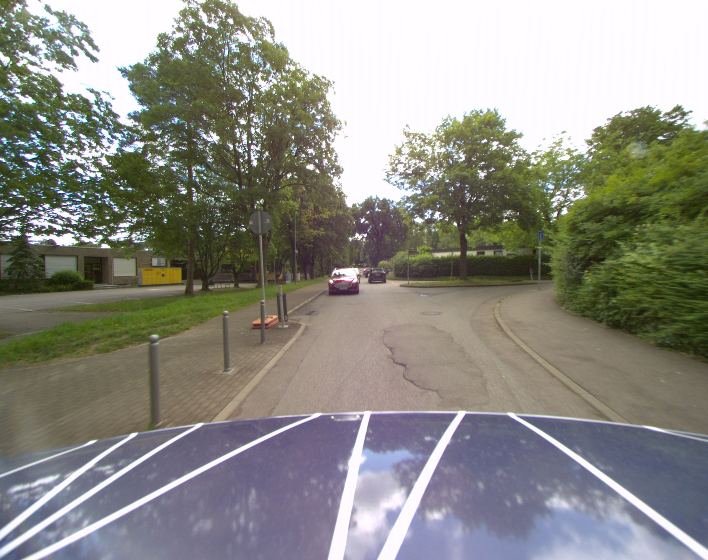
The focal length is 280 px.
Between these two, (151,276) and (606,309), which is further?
(151,276)

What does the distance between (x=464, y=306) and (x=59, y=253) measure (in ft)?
119

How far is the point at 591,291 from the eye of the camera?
225 inches

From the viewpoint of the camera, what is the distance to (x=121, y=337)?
6999 mm

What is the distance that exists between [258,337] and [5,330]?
1264cm

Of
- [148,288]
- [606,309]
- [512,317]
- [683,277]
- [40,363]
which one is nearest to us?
[683,277]

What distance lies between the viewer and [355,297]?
16.1 m

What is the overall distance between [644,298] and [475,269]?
2692 centimetres

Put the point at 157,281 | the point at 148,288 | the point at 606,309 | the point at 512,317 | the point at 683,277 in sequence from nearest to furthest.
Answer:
the point at 683,277, the point at 606,309, the point at 512,317, the point at 148,288, the point at 157,281

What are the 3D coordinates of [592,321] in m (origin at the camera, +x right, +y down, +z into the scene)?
(5.79, 1.00, 6.51)

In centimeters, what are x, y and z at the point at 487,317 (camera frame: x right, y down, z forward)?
(428, 120, 877)

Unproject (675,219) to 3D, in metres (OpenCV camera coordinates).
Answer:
(5.95, -1.12, 4.82)

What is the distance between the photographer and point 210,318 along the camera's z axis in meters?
9.04

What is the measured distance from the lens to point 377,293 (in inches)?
758

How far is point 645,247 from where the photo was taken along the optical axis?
4.92 meters

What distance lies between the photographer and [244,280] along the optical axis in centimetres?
4661

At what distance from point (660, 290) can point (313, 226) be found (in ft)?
97.8

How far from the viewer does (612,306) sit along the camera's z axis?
18.0 ft

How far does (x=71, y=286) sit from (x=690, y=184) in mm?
39542

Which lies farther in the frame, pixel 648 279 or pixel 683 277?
pixel 648 279

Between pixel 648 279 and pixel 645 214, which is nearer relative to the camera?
pixel 648 279

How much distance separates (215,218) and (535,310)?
20435 millimetres

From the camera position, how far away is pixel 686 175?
4.73 m
